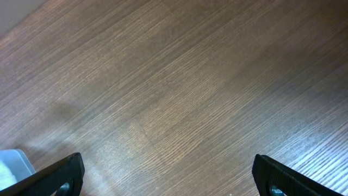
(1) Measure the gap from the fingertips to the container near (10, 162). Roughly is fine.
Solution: Distance from the claw tips to the container near (10, 162) is estimated at 13 in.
